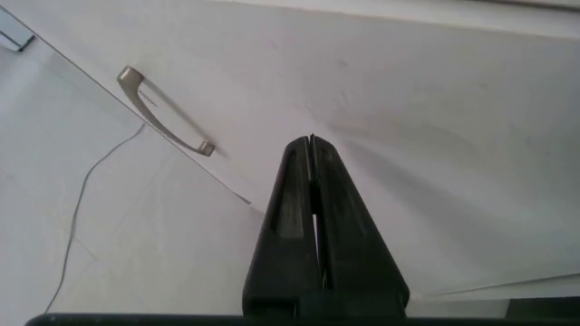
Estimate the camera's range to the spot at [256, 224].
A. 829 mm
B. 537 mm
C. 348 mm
A
